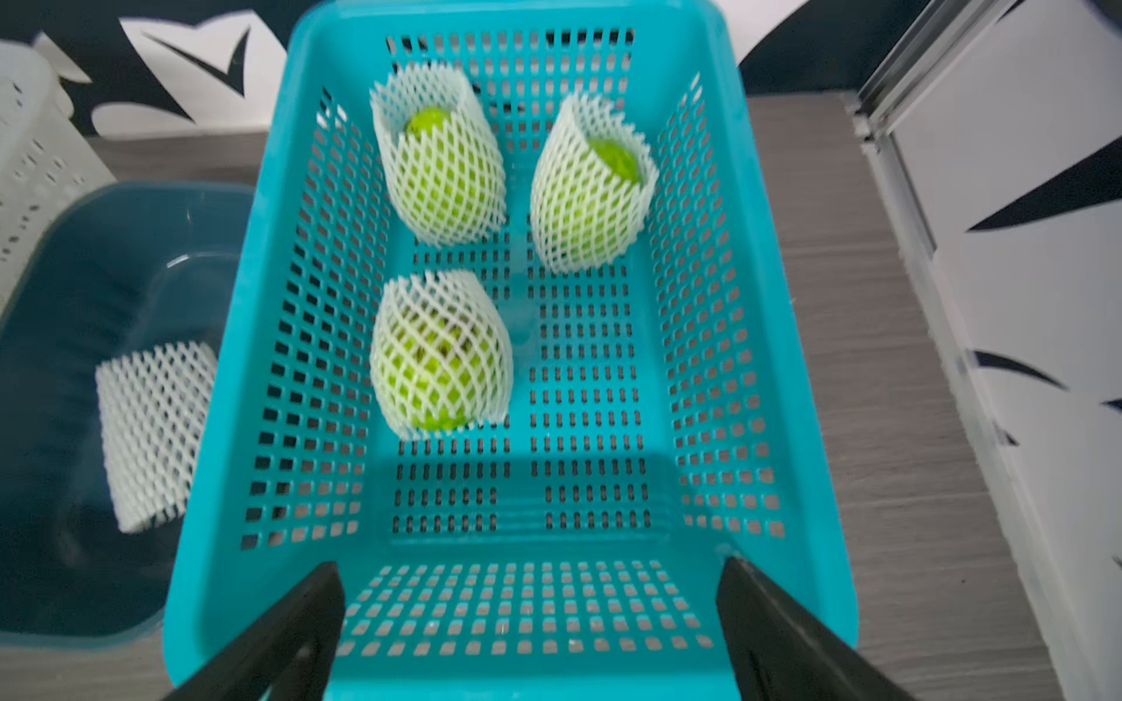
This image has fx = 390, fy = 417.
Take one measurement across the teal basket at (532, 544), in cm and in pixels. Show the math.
True size ≈ 26.0 cm
Edges: (222, 349), (800, 349)
Size in pixels = 800 − 222 = 578 px
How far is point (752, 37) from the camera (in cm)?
33.1
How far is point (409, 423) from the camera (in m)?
0.208
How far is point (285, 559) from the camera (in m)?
0.189
